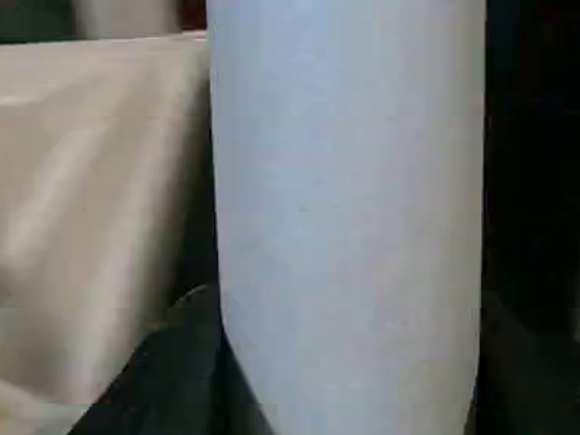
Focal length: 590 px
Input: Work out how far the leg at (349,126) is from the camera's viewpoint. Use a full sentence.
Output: Judging by eye, the leg at (349,126) is 2.8 inches from the camera.
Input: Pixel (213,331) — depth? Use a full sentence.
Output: Relative to the camera, pixel (213,331) sits at a depth of 3.4 inches.
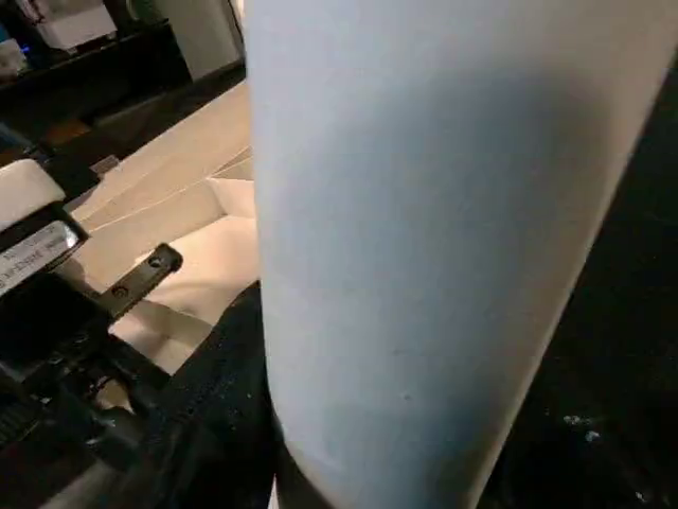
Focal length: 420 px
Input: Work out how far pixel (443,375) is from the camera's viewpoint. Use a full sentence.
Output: Judging by eye, pixel (443,375) is 2.2 inches from the camera.
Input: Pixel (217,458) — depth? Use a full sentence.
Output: Relative to the camera, pixel (217,458) sits at a depth of 2.5 inches.
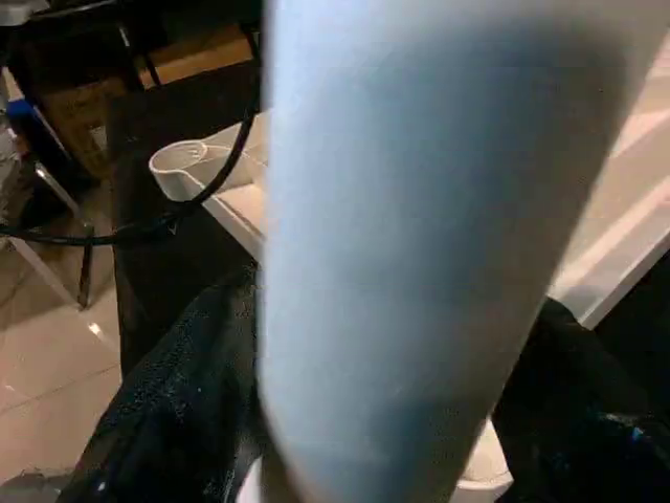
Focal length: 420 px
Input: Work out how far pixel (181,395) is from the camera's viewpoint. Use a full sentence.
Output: Judging by eye, pixel (181,395) is 2.4 inches from the camera.
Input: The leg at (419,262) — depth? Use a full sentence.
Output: Relative to the camera, the leg at (419,262) sits at a depth of 2.0 inches.
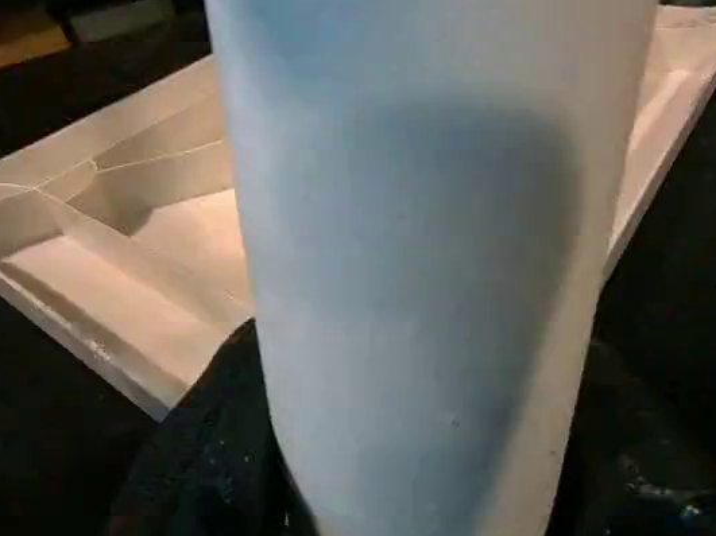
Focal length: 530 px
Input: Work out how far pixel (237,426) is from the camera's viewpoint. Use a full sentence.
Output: Judging by eye, pixel (237,426) is 2.7 inches from the camera.
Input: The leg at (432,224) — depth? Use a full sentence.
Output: Relative to the camera, the leg at (432,224) sits at a depth of 1.8 inches.
